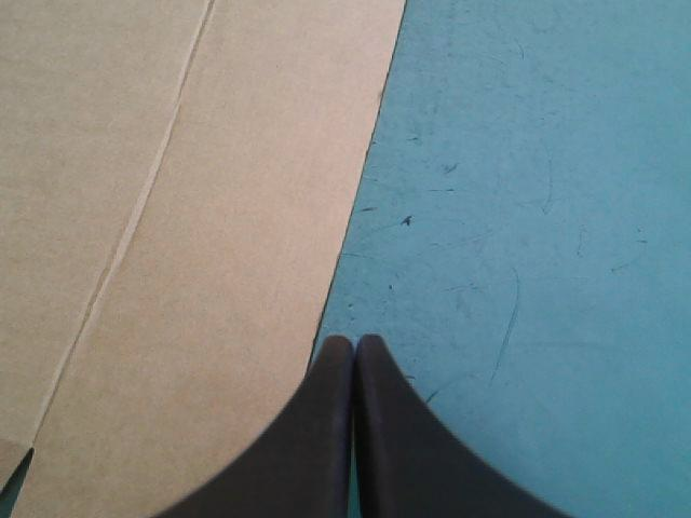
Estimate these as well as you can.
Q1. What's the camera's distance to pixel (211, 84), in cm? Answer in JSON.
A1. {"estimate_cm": 26.7}

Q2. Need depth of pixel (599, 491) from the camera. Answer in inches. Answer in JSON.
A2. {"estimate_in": 8.0}

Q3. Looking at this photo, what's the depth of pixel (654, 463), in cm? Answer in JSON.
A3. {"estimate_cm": 20.4}

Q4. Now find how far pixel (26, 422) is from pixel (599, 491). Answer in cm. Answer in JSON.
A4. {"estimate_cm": 22.6}

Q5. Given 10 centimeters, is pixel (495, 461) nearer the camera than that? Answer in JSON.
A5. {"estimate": false}

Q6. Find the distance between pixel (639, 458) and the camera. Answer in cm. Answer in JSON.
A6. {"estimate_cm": 20.5}

